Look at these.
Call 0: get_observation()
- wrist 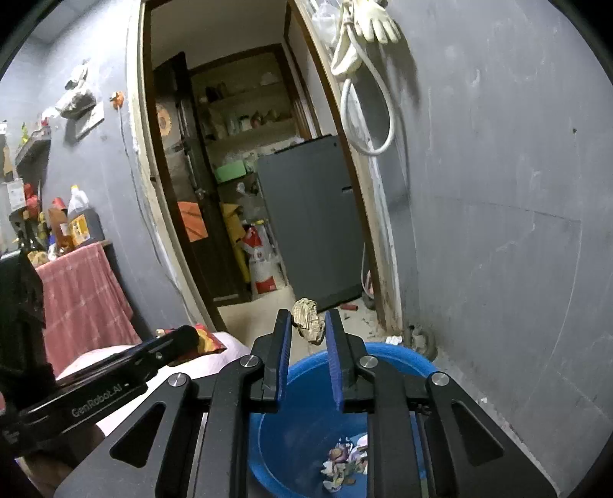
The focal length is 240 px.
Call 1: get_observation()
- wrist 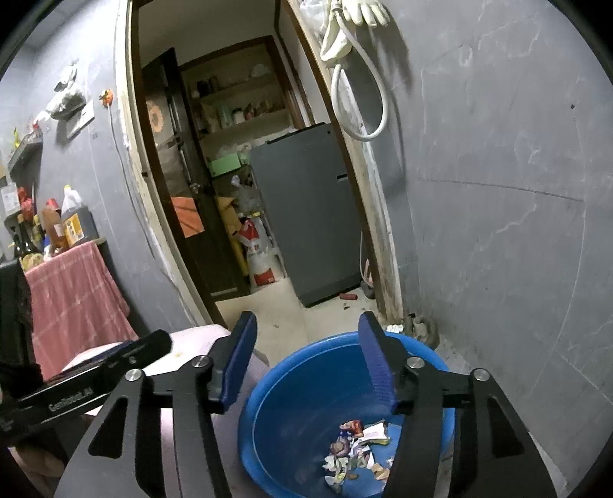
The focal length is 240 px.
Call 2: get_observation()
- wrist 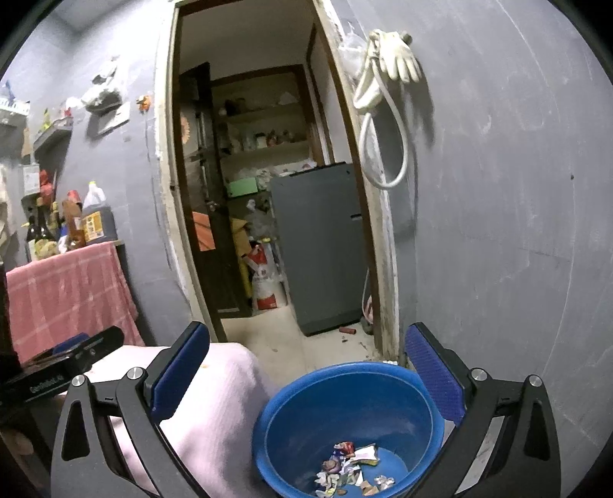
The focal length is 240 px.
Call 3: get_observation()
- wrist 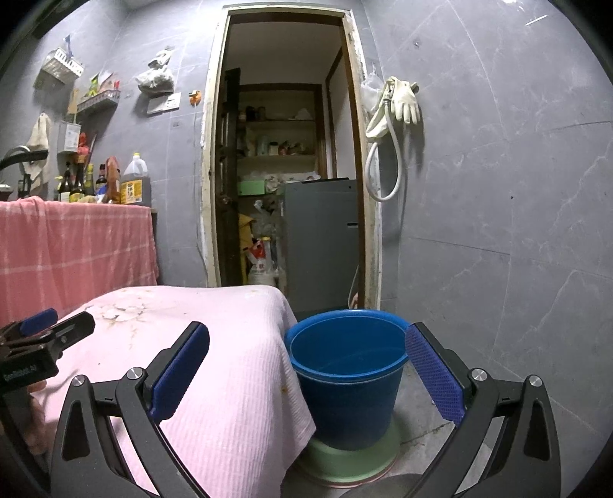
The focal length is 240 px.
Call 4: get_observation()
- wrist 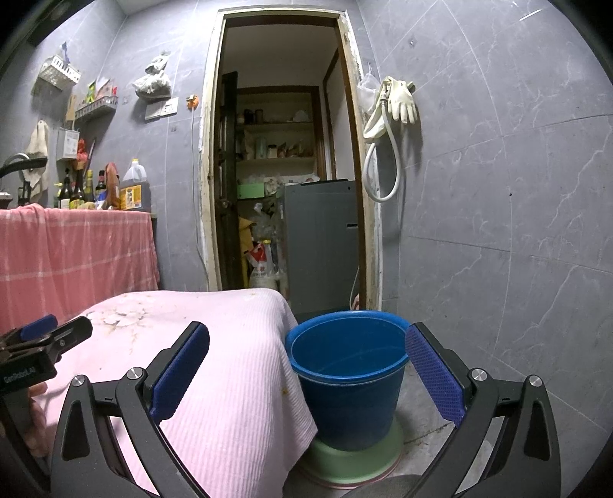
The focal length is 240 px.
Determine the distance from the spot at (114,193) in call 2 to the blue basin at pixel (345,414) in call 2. about 0.993 m
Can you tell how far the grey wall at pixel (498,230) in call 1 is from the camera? about 0.371 m
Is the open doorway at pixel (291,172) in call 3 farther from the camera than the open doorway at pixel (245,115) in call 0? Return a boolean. true
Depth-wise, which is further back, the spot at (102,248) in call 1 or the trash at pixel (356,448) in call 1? the spot at (102,248) in call 1
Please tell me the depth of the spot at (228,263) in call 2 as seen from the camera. about 1.576 m
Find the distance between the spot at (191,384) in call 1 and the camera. about 0.065 m
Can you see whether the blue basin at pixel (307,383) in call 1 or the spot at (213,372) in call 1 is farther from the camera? the blue basin at pixel (307,383) in call 1
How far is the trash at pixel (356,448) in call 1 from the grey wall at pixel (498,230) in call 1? about 0.535 m
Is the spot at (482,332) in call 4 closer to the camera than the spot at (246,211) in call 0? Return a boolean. true
